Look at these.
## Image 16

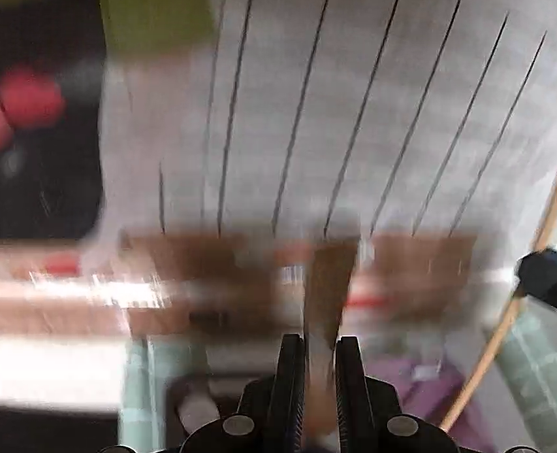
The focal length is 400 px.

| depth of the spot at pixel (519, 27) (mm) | 214 |
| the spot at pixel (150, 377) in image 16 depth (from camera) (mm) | 302 |
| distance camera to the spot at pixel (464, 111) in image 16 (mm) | 256 |
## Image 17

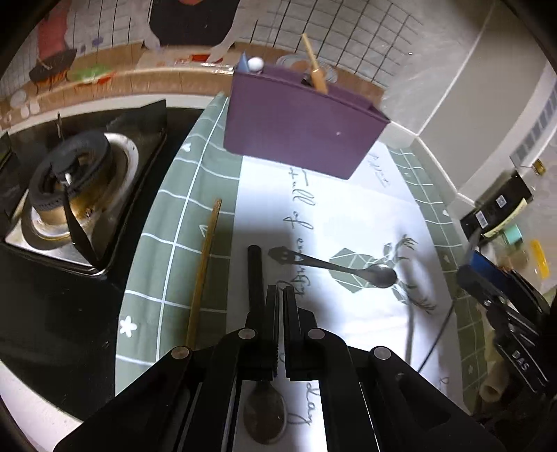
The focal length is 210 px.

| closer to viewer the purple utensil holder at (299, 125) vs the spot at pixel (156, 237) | spot at pixel (156, 237) |
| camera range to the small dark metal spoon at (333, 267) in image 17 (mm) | 203 |
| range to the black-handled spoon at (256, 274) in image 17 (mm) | 177 |
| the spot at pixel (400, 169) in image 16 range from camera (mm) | 281 |
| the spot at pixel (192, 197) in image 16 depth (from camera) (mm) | 267 |
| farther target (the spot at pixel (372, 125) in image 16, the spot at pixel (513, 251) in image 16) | spot at pixel (513, 251) in image 16 |
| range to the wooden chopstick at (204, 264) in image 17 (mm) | 166 |
